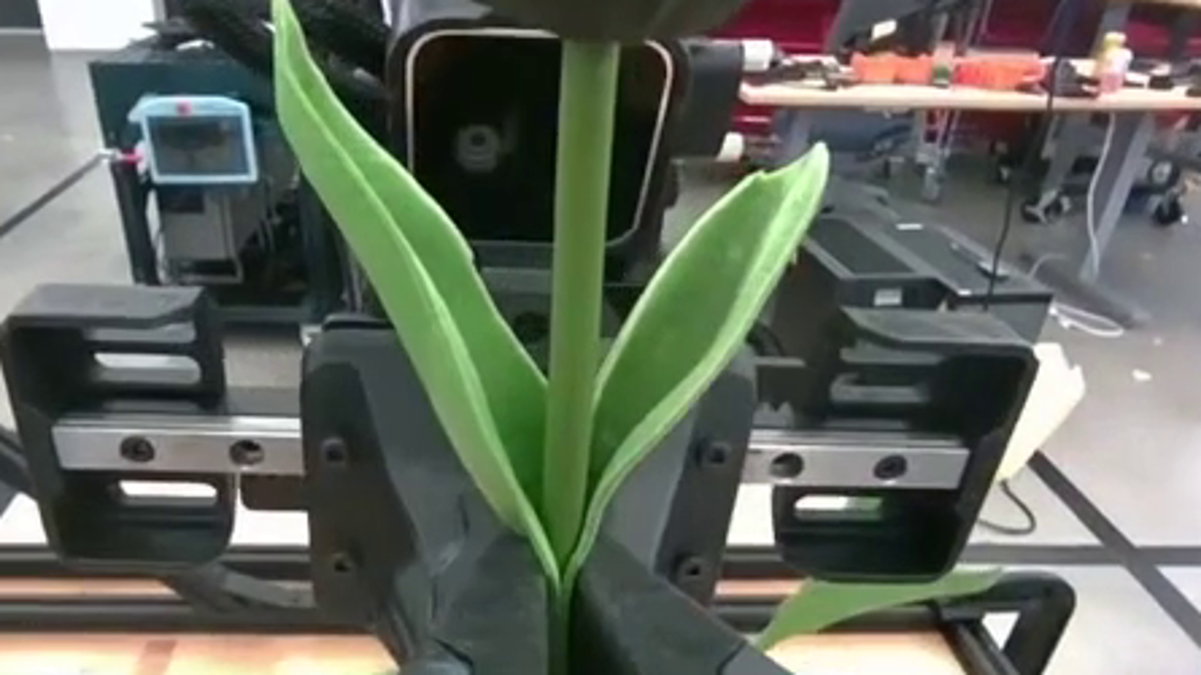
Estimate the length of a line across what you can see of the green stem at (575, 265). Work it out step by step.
Actual span ≈ 5.4 cm
Edges: (556, 554), (591, 45)
Span in pixels = √((591 − 556)² + (554 − 45)²) = 510 px
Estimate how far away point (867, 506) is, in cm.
18.3
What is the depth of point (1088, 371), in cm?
276.5
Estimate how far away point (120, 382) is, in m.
0.163
